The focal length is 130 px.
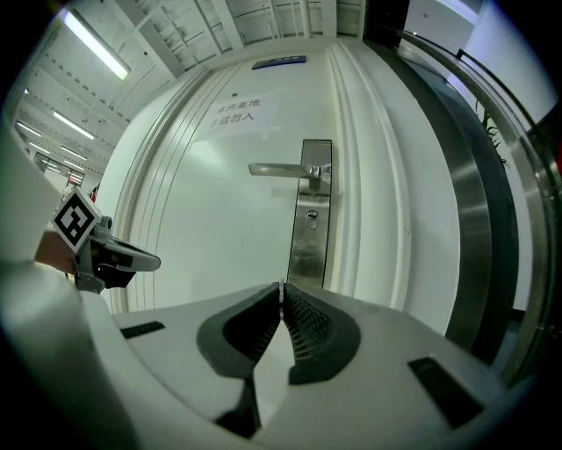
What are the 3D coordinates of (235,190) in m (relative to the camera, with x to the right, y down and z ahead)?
(-0.116, -0.077, 0.314)

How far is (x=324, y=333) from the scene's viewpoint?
58 millimetres

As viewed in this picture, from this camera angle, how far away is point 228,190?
1.044ft

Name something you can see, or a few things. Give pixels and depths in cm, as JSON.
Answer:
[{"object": "brushed steel lock plate", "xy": [308, 247], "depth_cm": 24.7}, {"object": "small round keyhole", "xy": [311, 219], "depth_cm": 25.5}, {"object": "silver lever handle", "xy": [277, 169], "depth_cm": 22.4}]

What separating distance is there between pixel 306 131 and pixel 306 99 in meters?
0.16

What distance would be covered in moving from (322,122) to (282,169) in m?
0.23

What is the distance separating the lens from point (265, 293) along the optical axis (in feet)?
0.29

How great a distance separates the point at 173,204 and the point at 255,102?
1.491 ft

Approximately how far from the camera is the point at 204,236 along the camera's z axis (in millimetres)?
306

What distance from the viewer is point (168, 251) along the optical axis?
0.32 meters

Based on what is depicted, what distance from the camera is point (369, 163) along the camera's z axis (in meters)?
0.22

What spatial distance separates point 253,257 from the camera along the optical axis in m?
0.27

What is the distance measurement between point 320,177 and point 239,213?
0.19m

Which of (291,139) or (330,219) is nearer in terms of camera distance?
(330,219)

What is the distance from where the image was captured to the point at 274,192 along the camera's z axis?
292 mm

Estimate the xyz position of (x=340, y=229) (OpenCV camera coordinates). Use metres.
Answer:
(0.108, 0.016, 0.237)

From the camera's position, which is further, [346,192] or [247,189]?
[247,189]

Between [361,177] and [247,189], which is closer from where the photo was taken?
[361,177]
